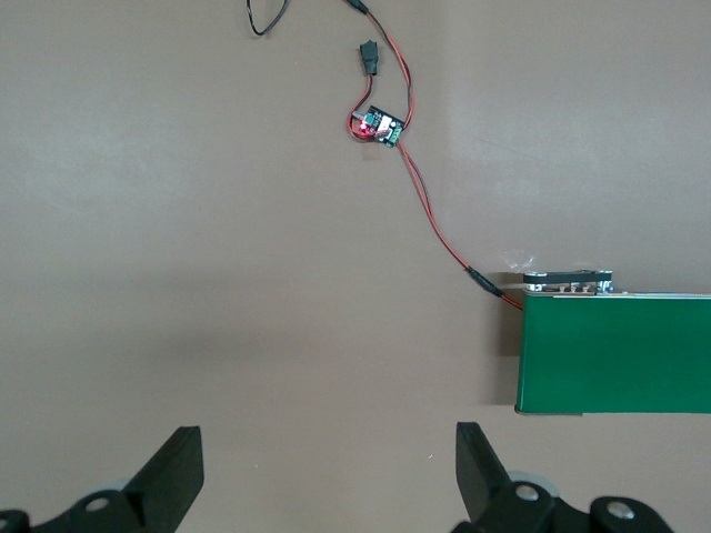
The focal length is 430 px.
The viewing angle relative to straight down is 8°.
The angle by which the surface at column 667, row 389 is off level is 1°.
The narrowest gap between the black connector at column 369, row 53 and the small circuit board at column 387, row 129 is 3.6 centimeters.
